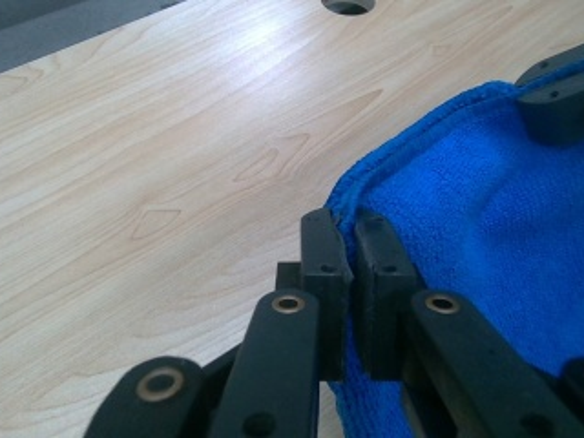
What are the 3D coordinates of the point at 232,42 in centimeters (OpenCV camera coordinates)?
(-4.8, -14.2, 32.0)

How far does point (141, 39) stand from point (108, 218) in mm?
169

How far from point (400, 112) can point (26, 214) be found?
0.822 ft

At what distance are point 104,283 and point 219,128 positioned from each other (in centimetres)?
12.4

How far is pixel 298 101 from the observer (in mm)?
286

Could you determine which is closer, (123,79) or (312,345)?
(312,345)

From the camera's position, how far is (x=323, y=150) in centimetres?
26.3

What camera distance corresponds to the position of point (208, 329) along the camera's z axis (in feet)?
0.662

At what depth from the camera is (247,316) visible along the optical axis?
0.673ft

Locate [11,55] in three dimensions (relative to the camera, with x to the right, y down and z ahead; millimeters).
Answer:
(-838, -490, 1198)

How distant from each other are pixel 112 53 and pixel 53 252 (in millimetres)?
172

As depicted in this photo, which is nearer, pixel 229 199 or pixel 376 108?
pixel 229 199

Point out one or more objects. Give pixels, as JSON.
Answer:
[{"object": "cloth", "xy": [508, 238]}]

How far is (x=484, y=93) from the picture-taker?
5.24 inches

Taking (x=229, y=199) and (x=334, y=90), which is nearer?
(x=229, y=199)

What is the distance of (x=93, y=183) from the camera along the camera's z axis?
247 mm

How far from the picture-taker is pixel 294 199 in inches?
9.55

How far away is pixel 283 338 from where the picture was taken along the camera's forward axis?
6.2 cm
